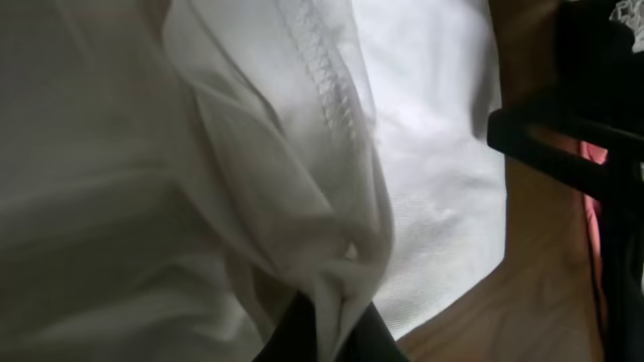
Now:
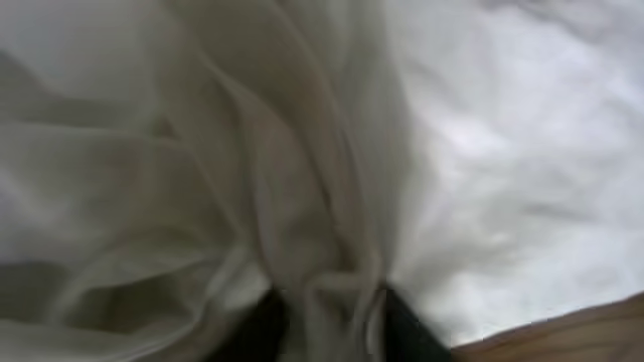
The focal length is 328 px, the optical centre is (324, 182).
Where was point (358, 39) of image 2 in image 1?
out of view
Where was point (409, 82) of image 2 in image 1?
out of view
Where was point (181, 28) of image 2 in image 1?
out of view
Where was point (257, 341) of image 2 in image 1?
on the gripper
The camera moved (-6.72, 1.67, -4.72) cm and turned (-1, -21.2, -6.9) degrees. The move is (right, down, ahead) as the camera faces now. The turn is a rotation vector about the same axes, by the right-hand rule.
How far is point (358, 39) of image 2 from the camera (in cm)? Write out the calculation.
Match in image 1: out of view, so can't triangulate
Depth by eye ≈ 11.5 cm
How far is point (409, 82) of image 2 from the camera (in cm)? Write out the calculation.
Match in image 1: out of view, so can't triangulate
Depth by eye ≈ 12.0 cm
